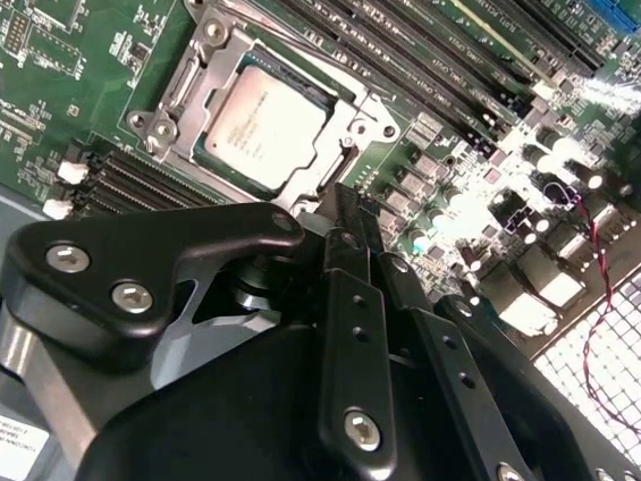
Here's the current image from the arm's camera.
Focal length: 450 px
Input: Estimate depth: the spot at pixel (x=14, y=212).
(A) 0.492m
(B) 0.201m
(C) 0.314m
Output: B
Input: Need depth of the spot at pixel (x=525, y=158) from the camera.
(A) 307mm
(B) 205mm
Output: B
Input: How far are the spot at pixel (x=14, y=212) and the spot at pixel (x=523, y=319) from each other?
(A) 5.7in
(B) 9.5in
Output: B
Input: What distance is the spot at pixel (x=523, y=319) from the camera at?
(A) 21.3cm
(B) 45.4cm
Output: A
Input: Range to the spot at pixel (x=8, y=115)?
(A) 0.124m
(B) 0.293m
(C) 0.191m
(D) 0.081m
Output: C
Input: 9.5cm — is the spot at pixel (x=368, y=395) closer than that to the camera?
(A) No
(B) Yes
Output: B
